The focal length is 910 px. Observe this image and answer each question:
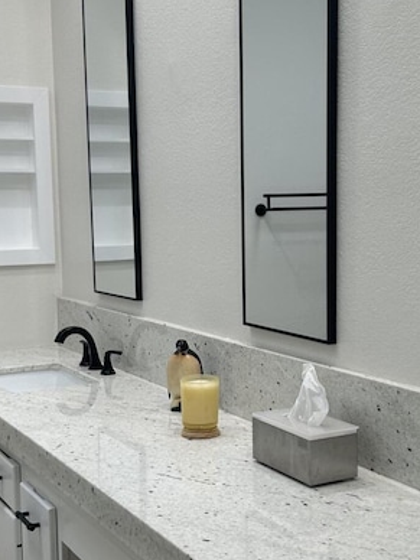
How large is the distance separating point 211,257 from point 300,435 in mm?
837

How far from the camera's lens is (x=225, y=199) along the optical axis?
92.6 inches

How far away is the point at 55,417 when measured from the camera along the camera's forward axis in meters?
2.30

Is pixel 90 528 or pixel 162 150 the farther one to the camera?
pixel 162 150

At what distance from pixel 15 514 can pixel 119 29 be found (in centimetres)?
149

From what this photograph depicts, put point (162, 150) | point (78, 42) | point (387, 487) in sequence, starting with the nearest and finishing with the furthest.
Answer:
1. point (387, 487)
2. point (162, 150)
3. point (78, 42)

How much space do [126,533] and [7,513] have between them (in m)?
0.92

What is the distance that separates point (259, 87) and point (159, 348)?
0.89m

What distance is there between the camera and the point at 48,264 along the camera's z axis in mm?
3538

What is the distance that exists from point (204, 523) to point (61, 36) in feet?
7.75

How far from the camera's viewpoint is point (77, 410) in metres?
2.39

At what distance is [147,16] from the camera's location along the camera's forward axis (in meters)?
2.70

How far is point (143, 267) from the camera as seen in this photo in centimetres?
282

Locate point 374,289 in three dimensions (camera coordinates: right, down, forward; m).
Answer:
(0.32, 0.02, 1.78)

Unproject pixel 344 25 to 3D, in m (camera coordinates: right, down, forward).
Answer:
(0.27, -0.51, 1.83)

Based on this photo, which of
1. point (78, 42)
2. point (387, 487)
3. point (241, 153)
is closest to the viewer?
point (387, 487)

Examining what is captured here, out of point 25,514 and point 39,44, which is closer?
point 25,514

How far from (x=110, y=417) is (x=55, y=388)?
0.64 metres

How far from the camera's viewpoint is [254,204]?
2.19 metres

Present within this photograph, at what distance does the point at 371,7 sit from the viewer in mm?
1749

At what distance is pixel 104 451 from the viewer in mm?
1971

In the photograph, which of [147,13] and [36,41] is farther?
[36,41]

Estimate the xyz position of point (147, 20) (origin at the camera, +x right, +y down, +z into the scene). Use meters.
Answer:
(-0.18, -0.76, 2.70)
